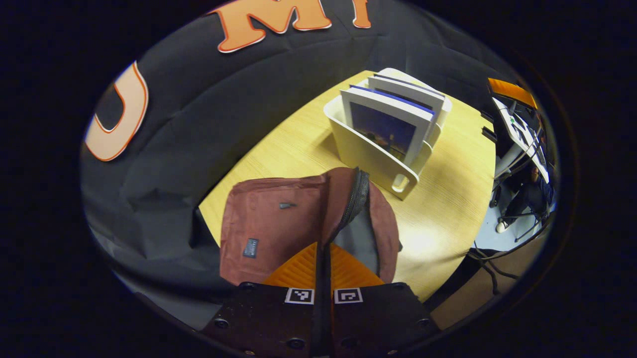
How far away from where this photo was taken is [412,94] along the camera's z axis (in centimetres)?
21.4

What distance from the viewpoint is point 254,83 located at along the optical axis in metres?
0.326

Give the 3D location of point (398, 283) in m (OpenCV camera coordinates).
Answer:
(0.046, 0.065, 0.063)

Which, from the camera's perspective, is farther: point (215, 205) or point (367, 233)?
point (215, 205)

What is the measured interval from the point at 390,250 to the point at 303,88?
62.2 centimetres

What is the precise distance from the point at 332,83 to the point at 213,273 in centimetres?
96.5

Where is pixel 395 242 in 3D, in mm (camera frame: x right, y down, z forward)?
(155, 137, 267)

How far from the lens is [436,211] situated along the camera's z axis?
305 mm

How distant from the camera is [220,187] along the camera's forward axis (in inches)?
18.90

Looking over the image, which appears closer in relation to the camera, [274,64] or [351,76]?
[274,64]

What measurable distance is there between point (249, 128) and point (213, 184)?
0.824 feet

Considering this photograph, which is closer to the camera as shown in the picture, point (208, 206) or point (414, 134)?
point (414, 134)

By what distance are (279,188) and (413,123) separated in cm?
29.2

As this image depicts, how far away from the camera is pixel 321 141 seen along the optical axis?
1.574 ft

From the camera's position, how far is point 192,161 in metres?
0.340

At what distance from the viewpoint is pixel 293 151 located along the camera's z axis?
1.589 ft

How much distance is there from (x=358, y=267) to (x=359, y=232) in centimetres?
22.2

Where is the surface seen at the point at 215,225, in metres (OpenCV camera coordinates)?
(-0.325, 0.159, 0.416)

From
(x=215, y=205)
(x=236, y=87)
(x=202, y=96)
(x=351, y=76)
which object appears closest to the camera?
(x=202, y=96)

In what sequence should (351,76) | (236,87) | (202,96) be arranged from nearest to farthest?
(202,96) < (236,87) < (351,76)

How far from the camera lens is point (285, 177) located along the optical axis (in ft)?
1.463

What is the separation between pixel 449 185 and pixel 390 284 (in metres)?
0.419

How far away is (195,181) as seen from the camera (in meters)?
0.391
